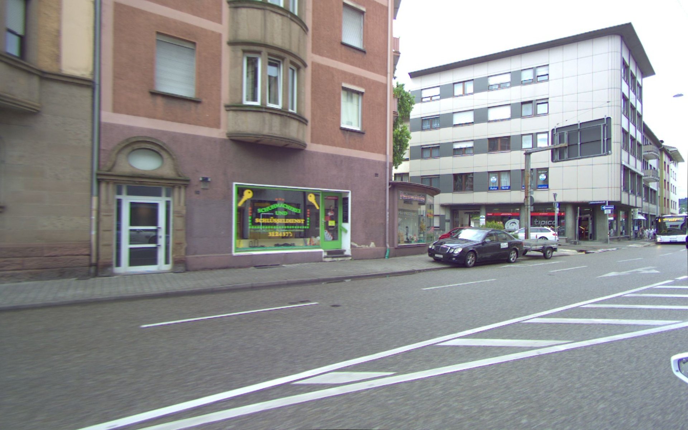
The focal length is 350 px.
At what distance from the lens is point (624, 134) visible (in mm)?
33568

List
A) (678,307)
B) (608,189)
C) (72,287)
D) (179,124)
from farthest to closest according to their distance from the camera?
(608,189)
(179,124)
(72,287)
(678,307)

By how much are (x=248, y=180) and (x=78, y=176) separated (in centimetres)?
449

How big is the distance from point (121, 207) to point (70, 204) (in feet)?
3.75

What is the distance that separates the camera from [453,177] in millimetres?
40738

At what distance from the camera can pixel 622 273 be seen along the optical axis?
10.6m

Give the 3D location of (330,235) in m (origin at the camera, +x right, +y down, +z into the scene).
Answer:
(-0.65, 0.70, 14.52)

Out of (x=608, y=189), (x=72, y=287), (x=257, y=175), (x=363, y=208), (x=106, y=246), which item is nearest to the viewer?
(x=72, y=287)

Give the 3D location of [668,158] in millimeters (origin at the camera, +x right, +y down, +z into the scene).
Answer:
(64505, -11470, 70744)

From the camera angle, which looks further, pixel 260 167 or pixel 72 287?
pixel 260 167

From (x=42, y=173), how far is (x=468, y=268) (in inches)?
496

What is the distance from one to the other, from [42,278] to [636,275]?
15867mm

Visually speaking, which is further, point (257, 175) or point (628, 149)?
point (628, 149)

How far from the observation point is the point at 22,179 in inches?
337

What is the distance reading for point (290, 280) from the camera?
9846mm

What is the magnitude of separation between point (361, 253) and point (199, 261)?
6189 mm

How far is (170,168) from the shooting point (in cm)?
1038

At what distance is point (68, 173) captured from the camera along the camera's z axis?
905 centimetres

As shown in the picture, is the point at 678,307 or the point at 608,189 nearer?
the point at 678,307

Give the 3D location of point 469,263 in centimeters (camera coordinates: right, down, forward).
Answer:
(478, 172, 1375)

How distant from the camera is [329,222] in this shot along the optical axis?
14169 millimetres

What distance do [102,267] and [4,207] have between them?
2.44m

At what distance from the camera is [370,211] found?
14.6m
